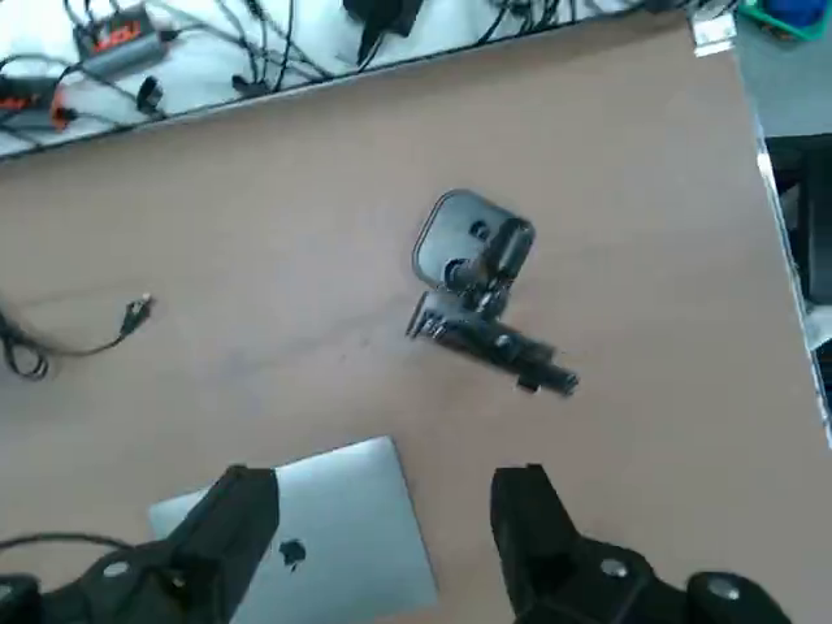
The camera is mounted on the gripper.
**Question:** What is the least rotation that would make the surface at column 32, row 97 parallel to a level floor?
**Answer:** about 5°

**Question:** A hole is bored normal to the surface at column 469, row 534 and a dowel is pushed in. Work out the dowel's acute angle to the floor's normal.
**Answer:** about 0°

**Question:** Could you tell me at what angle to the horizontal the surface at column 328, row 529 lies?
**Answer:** about 2°

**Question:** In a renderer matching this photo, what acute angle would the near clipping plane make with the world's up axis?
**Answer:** about 88°

